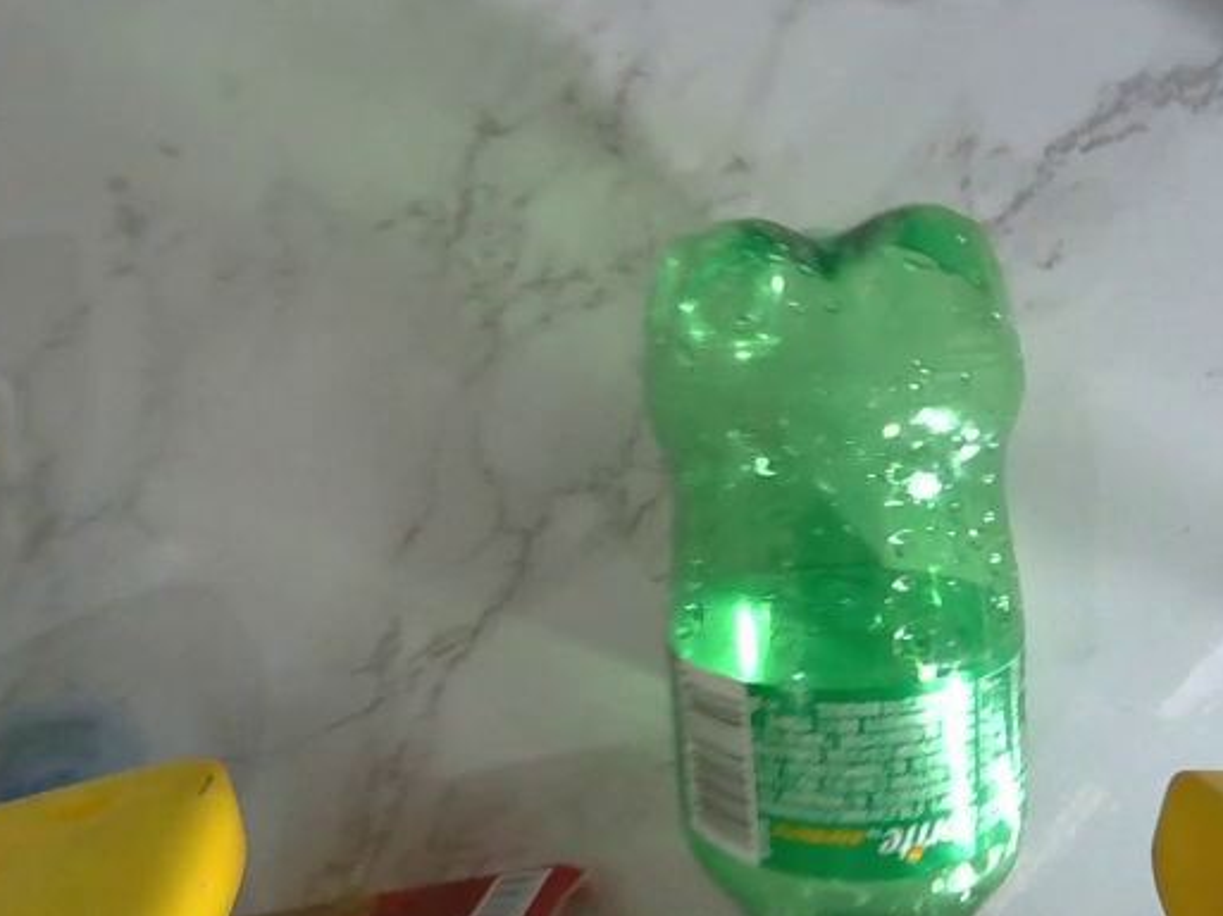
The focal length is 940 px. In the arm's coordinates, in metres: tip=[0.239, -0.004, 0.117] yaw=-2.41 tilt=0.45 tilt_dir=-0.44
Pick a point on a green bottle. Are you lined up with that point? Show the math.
Green bottle: pixel (833, 375)
Where the gripper would land: (759, 694)
Offset right in the image: about 0.010 m
Offset up in the image: about 0.047 m
Image right, in the arm's axes = (cos(yaw), sin(yaw)) = (cos(-2.41), sin(-2.41)) = (-0.744, -0.668)
Image up, in the arm's axes = (-sin(yaw), cos(yaw)) = (0.668, -0.744)
Move = offset right * image right + offset up * image up = 0.010 * (-0.744, -0.668) + 0.047 * (0.668, -0.744) = (0.024, -0.042) m
Goal = tip + move = (0.239, -0.004) + (0.024, -0.042) = (0.263, -0.046) m
Length of the move = sqrt(0.024^2 + (-0.042)^2) = 0.048 m
Lined up (within 0.02 m)? 0.048 >= 0.02, so no
